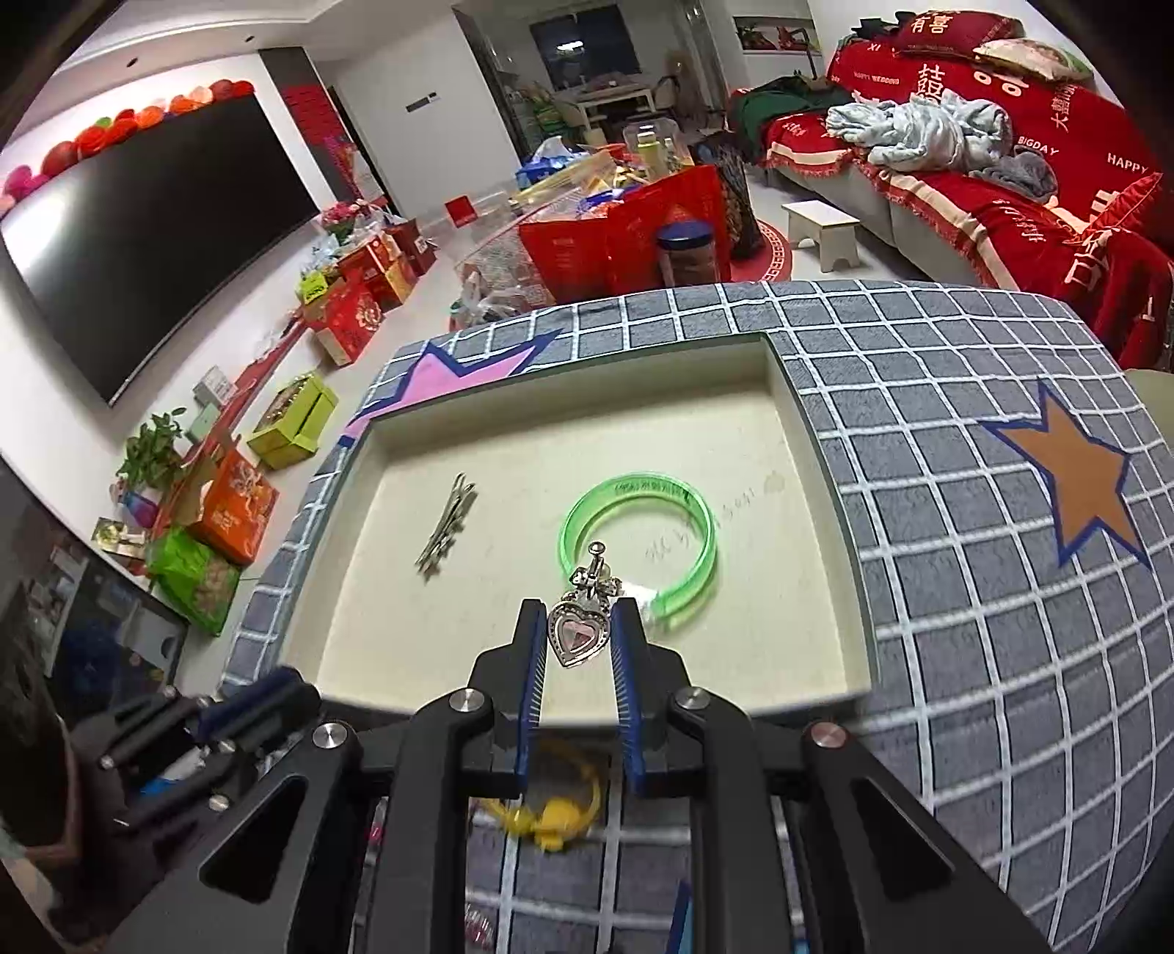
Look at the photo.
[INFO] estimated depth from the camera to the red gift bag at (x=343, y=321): 1.880 meters
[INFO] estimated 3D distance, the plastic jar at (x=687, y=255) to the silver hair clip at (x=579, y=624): 0.635 meters
